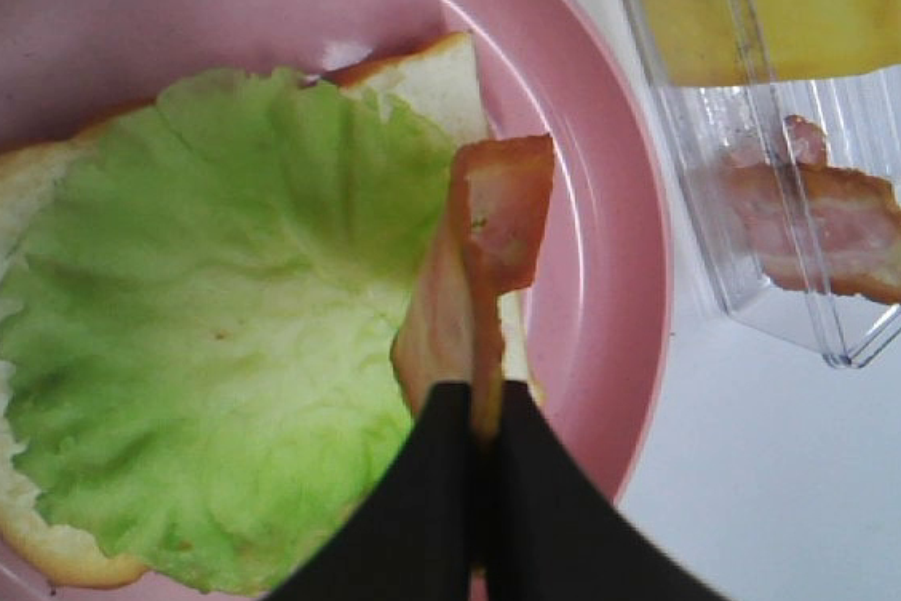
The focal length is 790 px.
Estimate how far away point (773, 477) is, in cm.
31.8
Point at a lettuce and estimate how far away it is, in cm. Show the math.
Position in the image: (208, 285)
Opposite edges: (170, 574), (248, 76)
Size in pixels = sqrt((248 - 170)^2 + (574 - 76)^2) = 504 px
Physical size ≈ 11.0 cm
Depth = focal length * physical size / size in pixels = 790 * 11.0 / 504 = 17.2 cm
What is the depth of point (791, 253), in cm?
24.5
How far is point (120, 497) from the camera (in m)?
0.17
